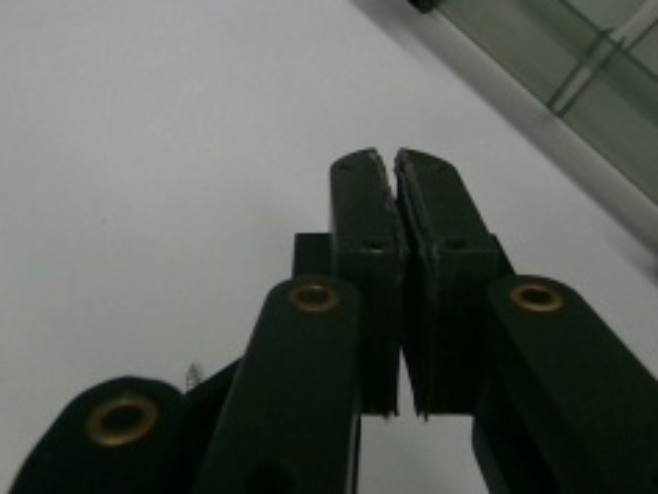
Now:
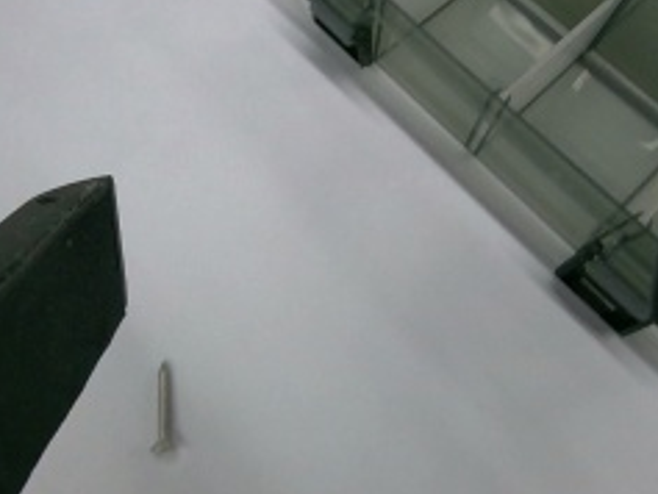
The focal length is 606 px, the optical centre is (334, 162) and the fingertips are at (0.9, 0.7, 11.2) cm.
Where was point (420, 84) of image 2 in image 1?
[495, 32]
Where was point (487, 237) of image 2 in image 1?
[576, 214]
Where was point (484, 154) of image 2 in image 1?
[572, 115]
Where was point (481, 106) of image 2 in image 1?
[582, 52]
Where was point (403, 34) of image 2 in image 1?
out of view
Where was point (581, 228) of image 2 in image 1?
out of view
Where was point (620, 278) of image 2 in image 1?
out of view
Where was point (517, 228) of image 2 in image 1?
[613, 205]
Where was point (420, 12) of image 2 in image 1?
out of view
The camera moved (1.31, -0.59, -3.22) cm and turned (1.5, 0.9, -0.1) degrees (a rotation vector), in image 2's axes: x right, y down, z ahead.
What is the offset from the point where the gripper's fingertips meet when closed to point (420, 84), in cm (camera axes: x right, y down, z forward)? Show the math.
Same point in image 1: (495, 32)
Lens distortion: small
Corrected for the turn = (495, 32) rotated by (-1.5, -0.9, 0.1) degrees = (484, 49)
Parallax in x = 484 - 420 = 64 px
Pixels from centre = 484 - 334 = 150 px
Depth = (focal length · move right - pixels from centre · move ahead) / parallax = (606 · 1.31 - 150 · (-3.22)) / 64 = (793.86 - (-483)) / 64 = 1276.86 / 64 = 20.0 cm
Right of the camera = (x - centre x) · depth / focal length = (420 - 334) · 20.0 / 606 = 2.8 cm
Down from the camera = (y - centre y) · depth / focal length = (84 - 162) · 20.0 / 606 = -2.6 cm
Offset = (right, down, depth) - fingertips = (2.8, -2.6, 20.0) - (0.9, 0.7, 11.2) = (1.9, -3.3, 8.8) cm
Between the fingers? no
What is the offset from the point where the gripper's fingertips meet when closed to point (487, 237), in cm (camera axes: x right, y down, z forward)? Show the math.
Same point in image 1: (576, 214)
Lens distortion: small
Corrected for the turn = (576, 214) rotated by (-1.5, -0.9, 0.1) degrees = (566, 230)
Parallax in x = 566 - 487 = 79 px
Pixels from centre = 566 - 334 = 232 px
Depth = (focal length · move right - pixels from centre · move ahead) / parallax = (606 · 1.31 - 232 · (-3.22)) / 79 = (793.86 - (-747.04)) / 79 = 1540.9 / 79 = 19.5 cm
Right of the camera = (x - centre x) · depth / focal length = (487 - 334) · 19.5 / 606 = 4.9 cm
Down from the camera = (y - centre y) · depth / focal length = (237 - 162) · 19.5 / 606 = 2.4 cm
Offset = (right, down, depth) - fingertips = (4.9, 2.4, 19.5) - (0.9, 0.7, 11.2) = (4.0, 1.7, 8.3) cm
Between the fingers? no
